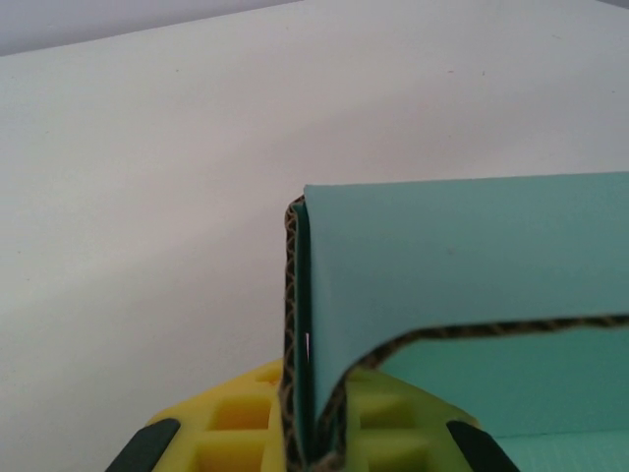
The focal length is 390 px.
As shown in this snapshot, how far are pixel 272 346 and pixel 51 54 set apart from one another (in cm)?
36.5

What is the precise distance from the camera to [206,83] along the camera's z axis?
1.048 feet

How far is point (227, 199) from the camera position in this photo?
0.221 metres

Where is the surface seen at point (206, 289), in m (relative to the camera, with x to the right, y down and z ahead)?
(-0.048, 0.025, 0.178)

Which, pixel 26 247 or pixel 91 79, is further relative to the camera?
pixel 91 79

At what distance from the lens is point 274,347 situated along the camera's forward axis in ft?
0.521

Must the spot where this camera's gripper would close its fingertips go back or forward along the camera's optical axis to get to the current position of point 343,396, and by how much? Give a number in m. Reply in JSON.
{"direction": "back", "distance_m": 0.022}

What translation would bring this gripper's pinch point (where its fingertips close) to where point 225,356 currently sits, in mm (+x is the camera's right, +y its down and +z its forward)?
(-37, 14, 63)

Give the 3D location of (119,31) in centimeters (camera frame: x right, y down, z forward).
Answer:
(-19.5, -20.7, 38.8)

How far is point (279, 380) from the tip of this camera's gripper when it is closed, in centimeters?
1.6

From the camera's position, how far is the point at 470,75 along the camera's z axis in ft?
1.120

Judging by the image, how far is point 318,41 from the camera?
0.387 meters

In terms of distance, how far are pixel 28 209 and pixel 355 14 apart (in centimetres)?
39.7

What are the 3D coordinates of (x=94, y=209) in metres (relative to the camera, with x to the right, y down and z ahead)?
(-0.120, -0.015, 0.213)

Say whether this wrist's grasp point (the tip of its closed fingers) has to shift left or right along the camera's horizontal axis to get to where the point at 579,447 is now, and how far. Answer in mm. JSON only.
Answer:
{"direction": "right", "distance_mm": 89}

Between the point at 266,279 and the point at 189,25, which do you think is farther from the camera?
the point at 189,25

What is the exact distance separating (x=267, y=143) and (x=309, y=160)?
34 mm

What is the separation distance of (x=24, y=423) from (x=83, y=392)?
20mm

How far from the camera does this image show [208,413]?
66mm

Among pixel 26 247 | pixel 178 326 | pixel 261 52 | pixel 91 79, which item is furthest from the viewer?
pixel 261 52

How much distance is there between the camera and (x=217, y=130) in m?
0.271

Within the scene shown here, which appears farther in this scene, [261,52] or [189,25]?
[189,25]

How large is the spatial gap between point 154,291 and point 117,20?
33.6cm

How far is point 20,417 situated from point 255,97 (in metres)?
0.248

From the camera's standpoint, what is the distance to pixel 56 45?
36.6 centimetres

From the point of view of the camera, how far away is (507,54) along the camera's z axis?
0.375 m

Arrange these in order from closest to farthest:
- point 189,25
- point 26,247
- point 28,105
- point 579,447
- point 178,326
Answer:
point 579,447, point 178,326, point 26,247, point 28,105, point 189,25
